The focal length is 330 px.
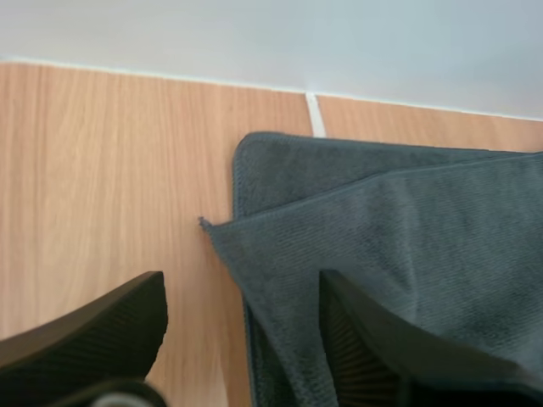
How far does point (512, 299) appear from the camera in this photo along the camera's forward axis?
0.237 meters

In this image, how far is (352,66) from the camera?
219mm

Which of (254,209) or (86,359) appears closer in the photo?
(86,359)

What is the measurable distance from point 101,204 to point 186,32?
0.327ft

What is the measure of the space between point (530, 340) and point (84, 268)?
289mm

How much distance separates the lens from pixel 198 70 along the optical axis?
0.202 metres

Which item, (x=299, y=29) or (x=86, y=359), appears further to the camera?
(x=299, y=29)

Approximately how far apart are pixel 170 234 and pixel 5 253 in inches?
2.80

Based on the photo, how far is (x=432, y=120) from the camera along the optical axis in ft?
0.924

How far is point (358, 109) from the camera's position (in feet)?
0.830

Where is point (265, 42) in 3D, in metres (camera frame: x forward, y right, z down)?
(0.188, -0.006, -0.091)

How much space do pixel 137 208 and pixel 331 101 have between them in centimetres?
15.6

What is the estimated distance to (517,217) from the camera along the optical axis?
27.3cm

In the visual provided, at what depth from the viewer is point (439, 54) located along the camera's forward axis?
0.718ft

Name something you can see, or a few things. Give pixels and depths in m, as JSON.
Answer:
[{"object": "towel", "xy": [406, 230], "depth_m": 0.225}]

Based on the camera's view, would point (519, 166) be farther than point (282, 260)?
Yes

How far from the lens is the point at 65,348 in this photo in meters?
0.067

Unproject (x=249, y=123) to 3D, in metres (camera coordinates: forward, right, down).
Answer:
(0.213, -0.018, -0.051)
